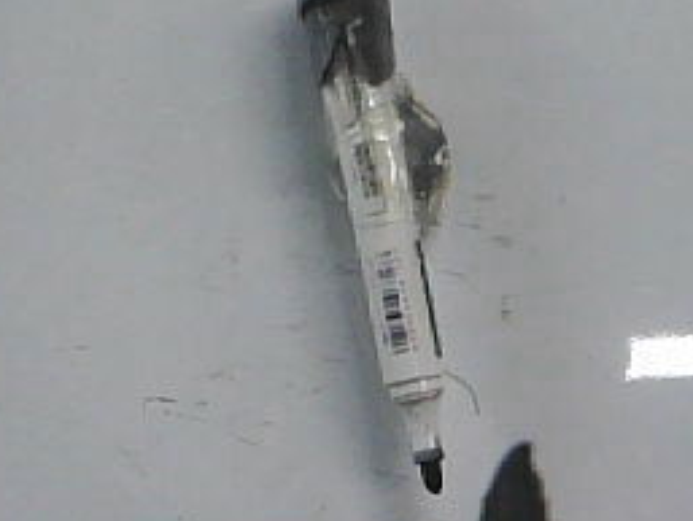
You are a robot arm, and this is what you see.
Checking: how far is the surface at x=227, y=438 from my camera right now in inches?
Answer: 13
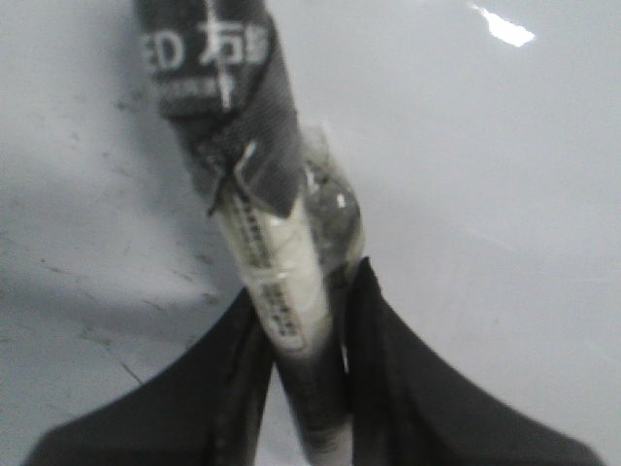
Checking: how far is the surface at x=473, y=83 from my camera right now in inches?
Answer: 4
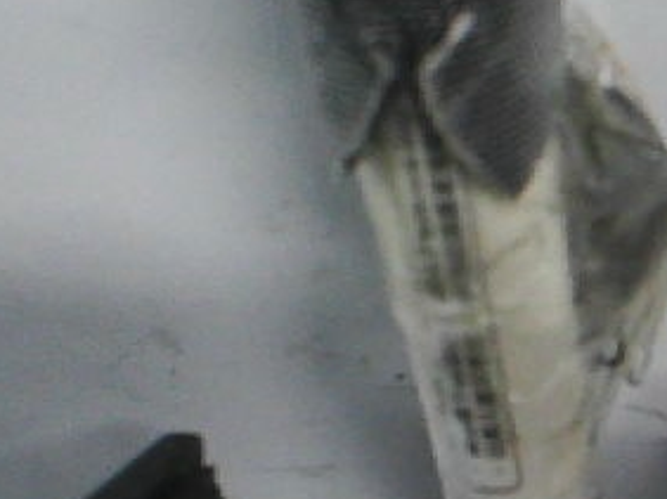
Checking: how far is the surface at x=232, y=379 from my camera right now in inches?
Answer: 5
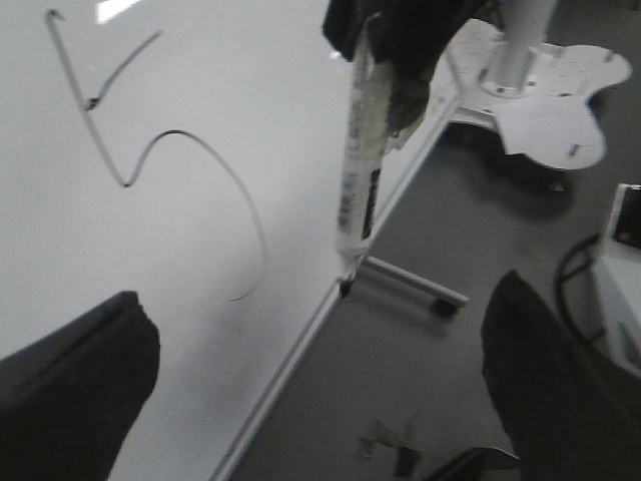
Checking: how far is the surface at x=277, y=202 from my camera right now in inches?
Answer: 19
